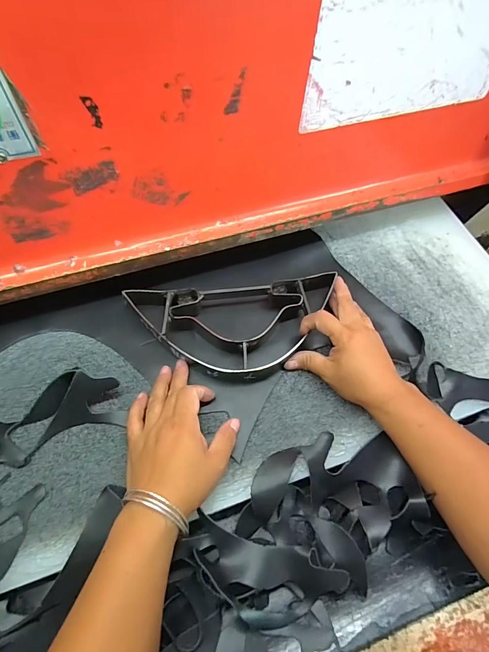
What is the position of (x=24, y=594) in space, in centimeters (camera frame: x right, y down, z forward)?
(-20.3, 24.8, 33.4)

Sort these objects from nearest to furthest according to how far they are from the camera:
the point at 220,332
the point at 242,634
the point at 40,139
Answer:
the point at 40,139 < the point at 242,634 < the point at 220,332

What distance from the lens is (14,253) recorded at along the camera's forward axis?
38.1 centimetres

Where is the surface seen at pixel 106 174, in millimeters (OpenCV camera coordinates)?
(-131, -143, 341)

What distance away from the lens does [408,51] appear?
0.35 meters

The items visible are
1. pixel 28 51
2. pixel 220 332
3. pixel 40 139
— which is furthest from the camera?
pixel 220 332

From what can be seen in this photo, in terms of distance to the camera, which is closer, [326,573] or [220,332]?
[326,573]

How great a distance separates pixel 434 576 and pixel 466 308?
12.69 inches

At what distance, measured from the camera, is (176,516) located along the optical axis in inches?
12.04

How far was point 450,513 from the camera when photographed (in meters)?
0.33

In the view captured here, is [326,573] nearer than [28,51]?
No

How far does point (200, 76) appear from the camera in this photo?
0.30 metres

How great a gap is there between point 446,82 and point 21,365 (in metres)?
0.57

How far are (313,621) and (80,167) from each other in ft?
1.53

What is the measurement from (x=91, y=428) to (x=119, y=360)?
0.08 meters

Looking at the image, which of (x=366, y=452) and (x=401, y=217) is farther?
(x=401, y=217)

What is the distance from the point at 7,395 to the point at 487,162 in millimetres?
703

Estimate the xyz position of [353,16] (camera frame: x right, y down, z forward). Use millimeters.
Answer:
(90, -256, 299)

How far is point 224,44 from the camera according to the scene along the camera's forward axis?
288 millimetres

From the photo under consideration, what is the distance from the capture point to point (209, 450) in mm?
346

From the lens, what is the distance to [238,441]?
391 mm

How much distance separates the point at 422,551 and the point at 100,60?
52.6cm

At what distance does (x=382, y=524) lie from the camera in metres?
0.35
